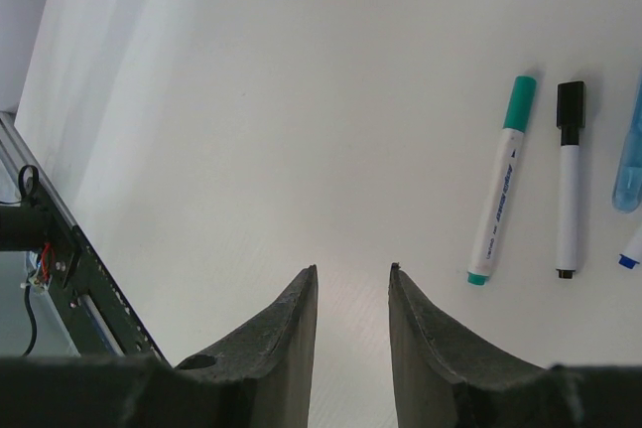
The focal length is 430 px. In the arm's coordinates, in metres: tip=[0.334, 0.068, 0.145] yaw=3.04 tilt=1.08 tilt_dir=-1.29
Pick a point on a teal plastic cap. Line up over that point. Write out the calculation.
Teal plastic cap: pixel (478, 279)
Going straight down, the gripper lands at: (474, 269)
Error right in the picture ≈ 0.003 m
Error up in the picture ≈ -0.006 m
Picture right, in the arm's axes = (cos(yaw), sin(yaw)) = (cos(3.04), sin(3.04)) = (-0.995, 0.101)
Picture up, in the arm's axes = (-sin(yaw), cos(yaw)) = (-0.101, -0.995)
Move = error right × picture right + error up × picture up = 0.003 × (-0.995, 0.101) + (-0.006) × (-0.101, -0.995) = (-0.002, 0.006) m
Target = tip + move = (0.334, 0.068) + (-0.002, 0.006) = (0.332, 0.074) m
Distance to move = √((-0.002)² + 0.006²) = 0.006 m
Already lined up (within 0.02 m)? 0.006 < 0.02, so yes
